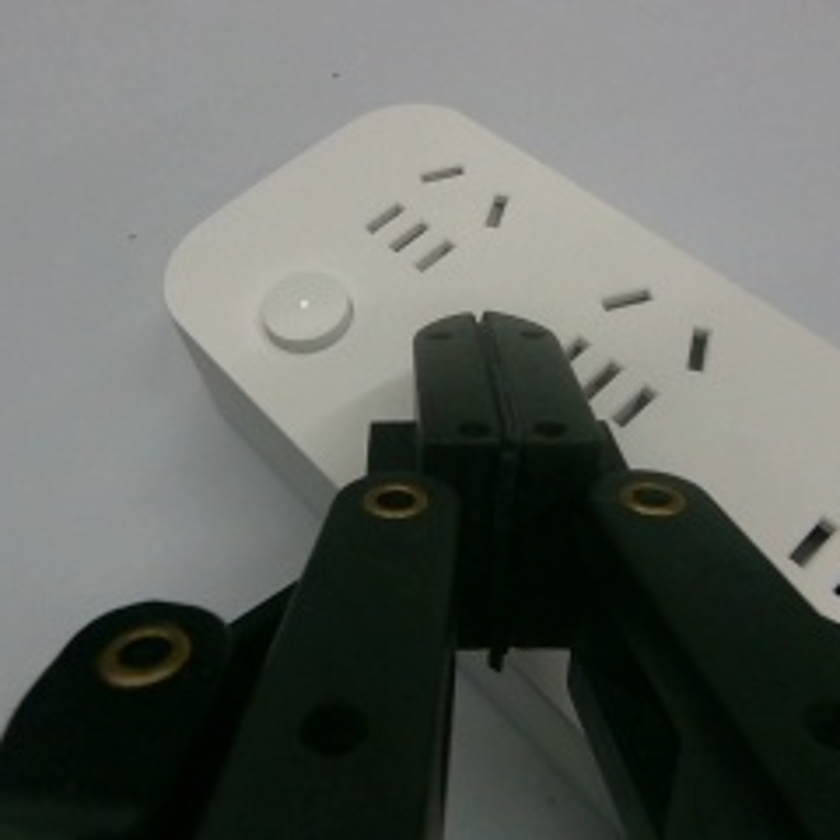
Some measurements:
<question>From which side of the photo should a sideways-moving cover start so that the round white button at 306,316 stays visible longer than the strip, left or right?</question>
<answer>right</answer>
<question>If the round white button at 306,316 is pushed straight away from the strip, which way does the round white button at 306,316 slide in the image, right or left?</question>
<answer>left</answer>
